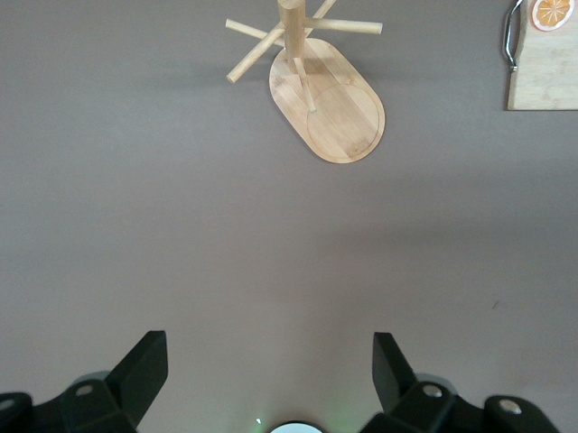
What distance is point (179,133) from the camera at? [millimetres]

Around 601 millimeters.

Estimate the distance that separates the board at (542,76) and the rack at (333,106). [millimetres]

Around 333 millimeters.

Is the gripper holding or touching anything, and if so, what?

Nothing that can be seen

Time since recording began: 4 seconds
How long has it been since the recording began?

It has been 4 seconds since the recording began.

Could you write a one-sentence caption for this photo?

Black gripper fingers reach over a plain grey surface toward a wooden stand with pegs.

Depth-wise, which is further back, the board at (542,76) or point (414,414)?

The board at (542,76).

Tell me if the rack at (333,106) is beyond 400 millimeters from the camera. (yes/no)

Yes.

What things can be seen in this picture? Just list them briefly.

Wooden peg stand, board with a handle, citrus slice, gripper fingers, whitish round object

